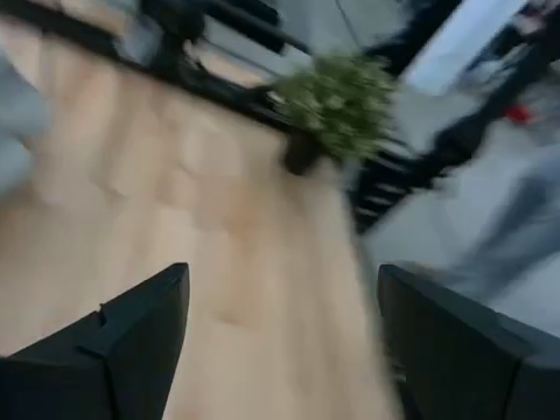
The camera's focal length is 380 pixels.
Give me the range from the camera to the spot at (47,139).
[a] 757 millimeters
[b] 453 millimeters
[b]

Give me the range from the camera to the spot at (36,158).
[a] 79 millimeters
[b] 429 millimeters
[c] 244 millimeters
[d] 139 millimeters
[b]

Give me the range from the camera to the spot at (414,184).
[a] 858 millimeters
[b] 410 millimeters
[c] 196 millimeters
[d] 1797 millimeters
[a]

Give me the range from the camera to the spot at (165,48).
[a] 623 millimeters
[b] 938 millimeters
[a]

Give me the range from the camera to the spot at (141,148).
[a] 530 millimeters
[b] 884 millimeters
[a]

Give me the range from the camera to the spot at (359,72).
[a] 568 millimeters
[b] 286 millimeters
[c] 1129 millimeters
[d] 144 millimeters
[a]

